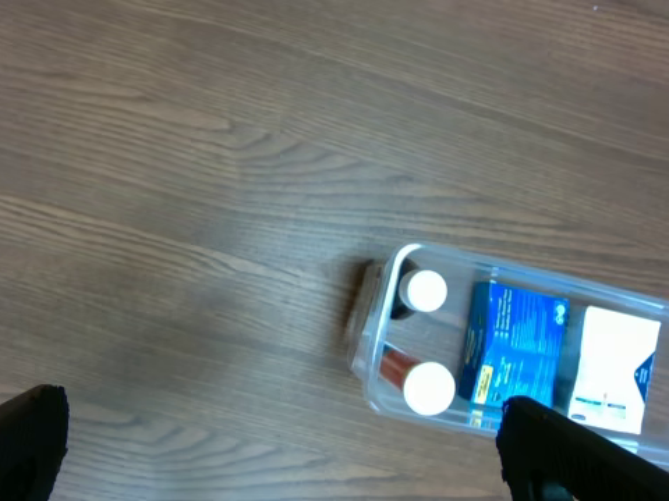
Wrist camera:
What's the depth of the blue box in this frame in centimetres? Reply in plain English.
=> Maybe 41.4 centimeters.
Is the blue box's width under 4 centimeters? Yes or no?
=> No
